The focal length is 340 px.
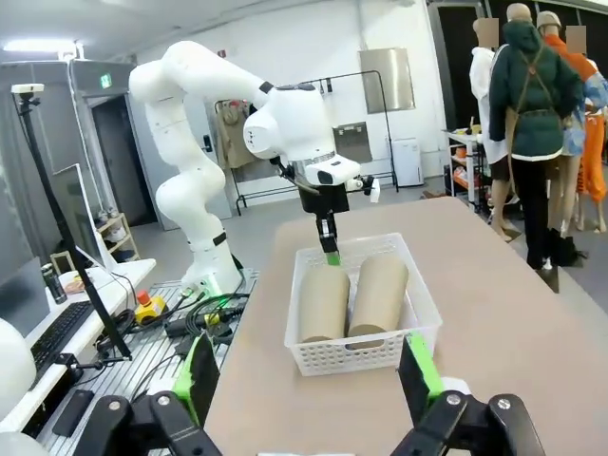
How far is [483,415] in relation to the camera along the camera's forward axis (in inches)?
3.35

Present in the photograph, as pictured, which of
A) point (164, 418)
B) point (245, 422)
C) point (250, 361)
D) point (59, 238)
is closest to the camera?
point (164, 418)

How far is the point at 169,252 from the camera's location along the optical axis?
3470 mm

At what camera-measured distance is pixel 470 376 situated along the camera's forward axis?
40.4cm

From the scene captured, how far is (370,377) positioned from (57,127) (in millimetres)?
3500

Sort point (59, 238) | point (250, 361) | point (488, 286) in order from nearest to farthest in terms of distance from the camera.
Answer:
point (250, 361)
point (488, 286)
point (59, 238)

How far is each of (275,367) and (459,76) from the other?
4166mm

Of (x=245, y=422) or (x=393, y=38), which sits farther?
(x=393, y=38)

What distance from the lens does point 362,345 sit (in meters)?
0.435

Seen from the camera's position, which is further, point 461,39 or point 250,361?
point 461,39

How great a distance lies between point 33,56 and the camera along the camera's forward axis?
2.154m

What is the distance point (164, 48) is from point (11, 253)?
10.236 ft

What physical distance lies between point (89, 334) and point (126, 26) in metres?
3.420

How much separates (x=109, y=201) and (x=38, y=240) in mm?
1288

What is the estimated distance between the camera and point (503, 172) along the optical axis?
6.604 ft

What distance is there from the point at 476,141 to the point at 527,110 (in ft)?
3.820

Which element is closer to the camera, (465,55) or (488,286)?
(488,286)

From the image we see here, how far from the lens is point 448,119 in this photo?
374.2 cm

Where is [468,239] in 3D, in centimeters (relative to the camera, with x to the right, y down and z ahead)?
(39.0, -0.1, 76.0)

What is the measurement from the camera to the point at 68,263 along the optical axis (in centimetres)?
256.0

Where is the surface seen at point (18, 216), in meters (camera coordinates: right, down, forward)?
(-2.337, -0.195, 2.105)

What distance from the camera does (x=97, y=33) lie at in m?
2.644

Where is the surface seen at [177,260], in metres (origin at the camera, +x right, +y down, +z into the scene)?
(-1.252, 0.202, 3.210)
